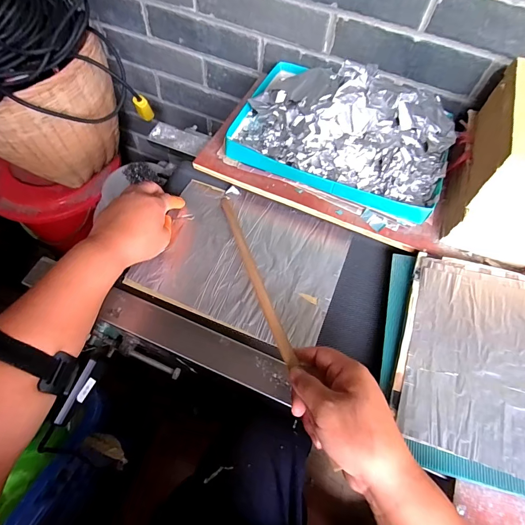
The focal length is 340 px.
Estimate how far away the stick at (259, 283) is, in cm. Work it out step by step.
Opposite edges: (222, 198), (292, 367)
Actual size ≈ 21.8 cm
Size in the image = √((292 − 222)² + (367 − 198)²) = 183 px
Distance from the camera = focal length × actual size / size in the image = 340 × 21.8 / 183 = 40.5 cm
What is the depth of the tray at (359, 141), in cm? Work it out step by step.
Opposite edges: (236, 116), (441, 189)
Actual size ≈ 31.4 cm
Size in the image = √((441 − 236)² + (189 − 116)²) = 218 px
Distance from the camera = focal length × actual size / size in the image = 340 × 31.4 / 218 = 49.0 cm
